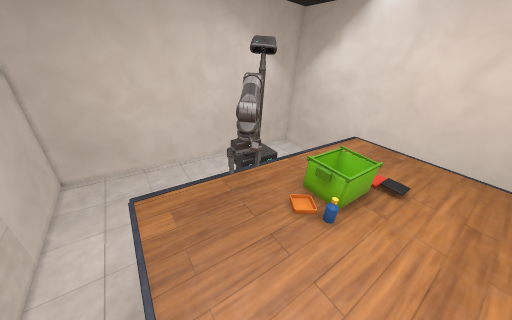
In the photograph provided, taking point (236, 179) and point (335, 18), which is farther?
point (335, 18)

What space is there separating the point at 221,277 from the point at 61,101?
2404 mm

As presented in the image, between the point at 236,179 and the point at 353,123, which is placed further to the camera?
the point at 353,123

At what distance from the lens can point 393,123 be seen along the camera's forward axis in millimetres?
2330

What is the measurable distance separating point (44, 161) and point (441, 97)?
4.144 metres

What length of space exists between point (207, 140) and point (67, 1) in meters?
1.927

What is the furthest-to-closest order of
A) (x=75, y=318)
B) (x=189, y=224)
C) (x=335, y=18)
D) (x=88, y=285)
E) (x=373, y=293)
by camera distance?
1. (x=335, y=18)
2. (x=88, y=285)
3. (x=75, y=318)
4. (x=189, y=224)
5. (x=373, y=293)

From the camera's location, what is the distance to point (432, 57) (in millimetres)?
1926

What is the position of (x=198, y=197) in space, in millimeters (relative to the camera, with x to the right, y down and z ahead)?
(-307, 200, 999)

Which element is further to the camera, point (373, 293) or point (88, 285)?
point (88, 285)

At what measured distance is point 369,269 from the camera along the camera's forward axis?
711mm

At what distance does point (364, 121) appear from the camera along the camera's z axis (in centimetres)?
260.7

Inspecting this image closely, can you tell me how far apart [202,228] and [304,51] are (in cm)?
332.6

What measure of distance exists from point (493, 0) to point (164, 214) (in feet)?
9.726

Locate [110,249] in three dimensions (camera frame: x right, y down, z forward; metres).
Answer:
(-1.192, 0.733, 1.533)

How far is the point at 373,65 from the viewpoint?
2371mm

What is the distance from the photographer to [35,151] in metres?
1.795

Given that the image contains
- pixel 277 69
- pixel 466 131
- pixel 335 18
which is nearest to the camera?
pixel 466 131

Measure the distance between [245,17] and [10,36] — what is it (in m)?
2.300

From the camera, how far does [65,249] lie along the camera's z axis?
150.5 centimetres

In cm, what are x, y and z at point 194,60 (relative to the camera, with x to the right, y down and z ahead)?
(-78.4, -126.9, 238.6)

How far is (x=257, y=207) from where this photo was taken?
0.964 metres

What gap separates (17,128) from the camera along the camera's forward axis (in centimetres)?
159.9
